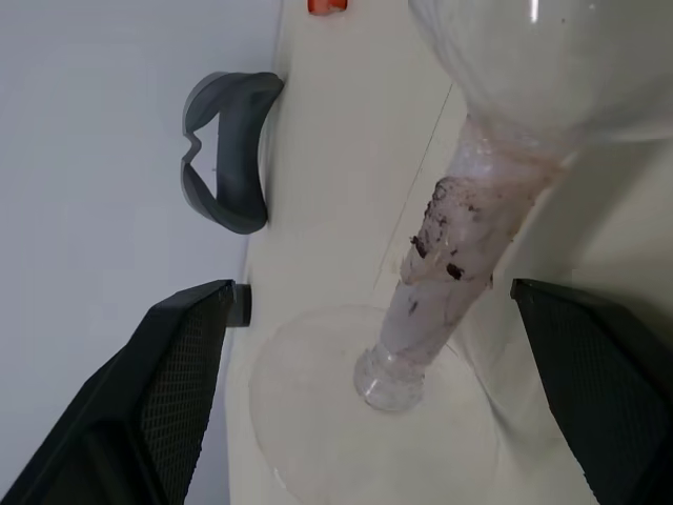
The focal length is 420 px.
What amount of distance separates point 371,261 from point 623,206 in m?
0.14

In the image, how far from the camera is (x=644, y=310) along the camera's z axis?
8.6cm

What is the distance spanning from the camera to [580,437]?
0.241ft

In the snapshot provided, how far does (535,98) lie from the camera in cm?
7.1

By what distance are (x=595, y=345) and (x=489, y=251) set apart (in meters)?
0.02

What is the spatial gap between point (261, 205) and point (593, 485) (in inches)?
16.38

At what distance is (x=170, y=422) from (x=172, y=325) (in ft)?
0.05

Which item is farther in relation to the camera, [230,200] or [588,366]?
[230,200]

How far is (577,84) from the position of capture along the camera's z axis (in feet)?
0.23

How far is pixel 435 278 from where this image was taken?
87 millimetres

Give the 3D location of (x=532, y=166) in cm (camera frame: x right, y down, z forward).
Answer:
(3.7, -1.6, 7.5)

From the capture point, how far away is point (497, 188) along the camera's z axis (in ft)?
0.25

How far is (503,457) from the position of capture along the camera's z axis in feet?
0.38

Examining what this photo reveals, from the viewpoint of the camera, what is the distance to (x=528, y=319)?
92mm

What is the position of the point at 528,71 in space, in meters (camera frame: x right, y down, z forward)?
(0.034, -0.032, 0.071)

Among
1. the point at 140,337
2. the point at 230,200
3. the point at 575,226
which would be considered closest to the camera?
the point at 140,337

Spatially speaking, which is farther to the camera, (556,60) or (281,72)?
(281,72)
